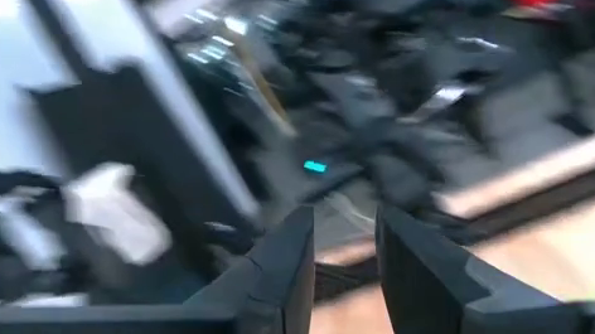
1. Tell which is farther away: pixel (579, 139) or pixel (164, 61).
pixel (164, 61)
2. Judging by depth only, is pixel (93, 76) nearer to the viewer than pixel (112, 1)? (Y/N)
Y
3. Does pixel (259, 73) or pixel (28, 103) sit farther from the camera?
pixel (259, 73)
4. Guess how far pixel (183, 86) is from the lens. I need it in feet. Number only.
11.4
